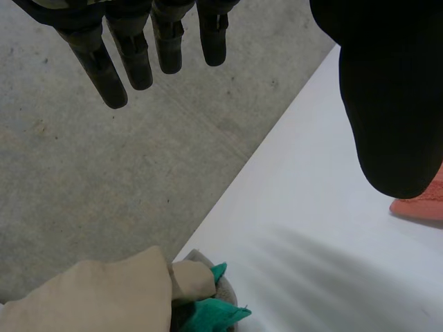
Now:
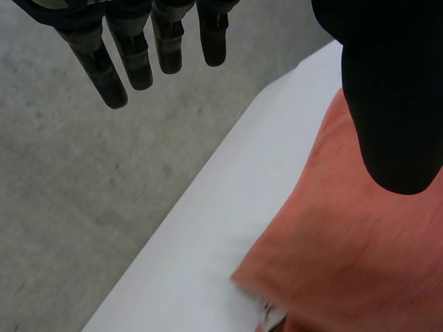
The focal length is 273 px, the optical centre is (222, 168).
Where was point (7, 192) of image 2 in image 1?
[154, 98]
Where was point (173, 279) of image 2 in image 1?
[302, 162]
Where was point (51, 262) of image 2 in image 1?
[187, 156]
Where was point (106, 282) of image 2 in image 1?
[226, 177]
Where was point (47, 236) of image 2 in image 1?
[183, 135]
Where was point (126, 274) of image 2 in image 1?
[243, 171]
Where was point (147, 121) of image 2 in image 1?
[257, 36]
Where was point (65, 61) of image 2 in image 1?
out of view
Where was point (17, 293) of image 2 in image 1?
[167, 176]
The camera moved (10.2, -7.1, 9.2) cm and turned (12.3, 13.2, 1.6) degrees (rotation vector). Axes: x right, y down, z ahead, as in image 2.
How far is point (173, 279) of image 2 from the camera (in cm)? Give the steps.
Match in image 1: (302, 162)
Lens distortion: small
With the camera's turn undone = (302, 162) rotated by (-12.3, -13.2, -1.6) degrees = (238, 219)
Disparity in x = 238 - 173 = 65 px
Pixels from centre = 238 - 222 = 16 px
Depth = (focal length * move right - pixels from centre * move ahead) / disparity = (273 * 10.2 - 16 * 9.2) / 65 = (2784.6 - 147.2) / 65 = 2637.4 / 65 = 40.6 cm
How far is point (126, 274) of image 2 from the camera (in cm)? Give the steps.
Match in image 1: (243, 171)
Lens distortion: small
With the camera's turn undone = (243, 171) rotated by (-12.3, -13.2, -1.6) degrees = (180, 232)
Disparity in x = 180 - 126 = 54 px
Pixels from centre = 180 - 222 = -42 px
Depth = (focal length * move right - pixels from centre * move ahead) / disparity = (273 * 10.2 - (-42) * 9.2) / 54 = (2784.6 - (-386.4)) / 54 = 3171 / 54 = 58.7 cm
